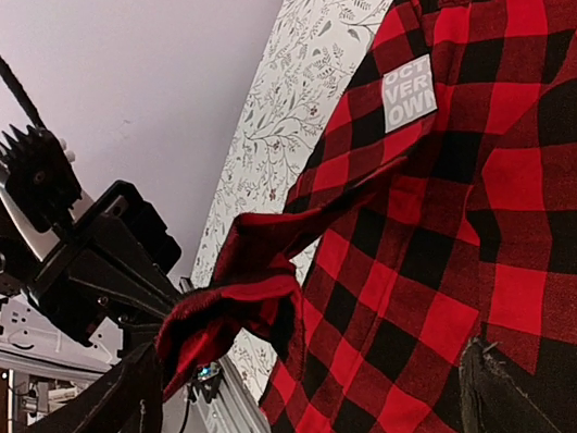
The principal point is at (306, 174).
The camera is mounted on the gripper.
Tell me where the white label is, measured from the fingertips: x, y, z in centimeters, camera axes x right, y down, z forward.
(8.4, -12.6, 20.7)
